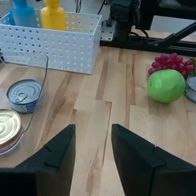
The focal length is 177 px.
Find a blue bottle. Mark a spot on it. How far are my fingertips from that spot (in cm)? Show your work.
Where the fingertips would meet: pixel (95, 130), depth ≈ 11.0 cm
Blue bottle: pixel (24, 12), depth ≈ 50.2 cm
Ahead = object depth - fingertip depth = 50.2 - 11.0 = 39.2 cm
Right of the fingertips ≈ -16.7 cm
Down from the fingertips ≈ -26.8 cm
Total distance = √(ahead² + right² + down²) = √(39.2² + (-16.7)² + (-26.8)²) = 50.3 cm
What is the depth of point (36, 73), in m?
0.52
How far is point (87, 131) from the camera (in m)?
0.37
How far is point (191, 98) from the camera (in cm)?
43.5
